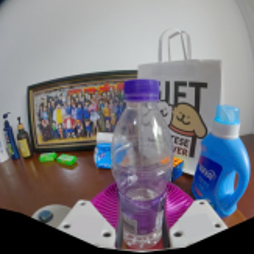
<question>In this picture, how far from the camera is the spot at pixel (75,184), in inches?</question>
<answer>Approximately 14.9 in.</answer>
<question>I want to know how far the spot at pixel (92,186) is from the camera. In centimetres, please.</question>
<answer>Looks like 37.3 cm.</answer>
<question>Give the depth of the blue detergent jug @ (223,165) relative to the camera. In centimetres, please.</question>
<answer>About 19.4 cm.</answer>
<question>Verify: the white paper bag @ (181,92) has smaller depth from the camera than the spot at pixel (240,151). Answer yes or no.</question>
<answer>No</answer>
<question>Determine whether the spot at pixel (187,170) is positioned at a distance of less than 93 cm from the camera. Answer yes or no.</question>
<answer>Yes</answer>
